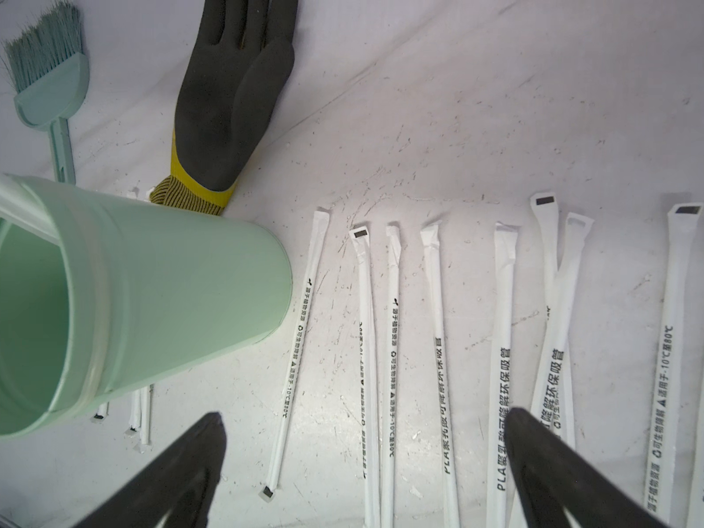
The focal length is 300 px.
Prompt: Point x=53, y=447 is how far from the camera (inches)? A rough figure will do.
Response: 14in.

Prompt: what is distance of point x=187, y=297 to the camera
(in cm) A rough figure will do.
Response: I'd estimate 16cm.

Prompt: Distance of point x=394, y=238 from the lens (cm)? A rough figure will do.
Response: I'd estimate 22cm.

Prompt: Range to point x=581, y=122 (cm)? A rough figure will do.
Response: That's 19cm.

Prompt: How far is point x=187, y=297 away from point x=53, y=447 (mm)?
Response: ~372mm

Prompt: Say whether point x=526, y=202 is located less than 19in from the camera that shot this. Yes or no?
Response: yes

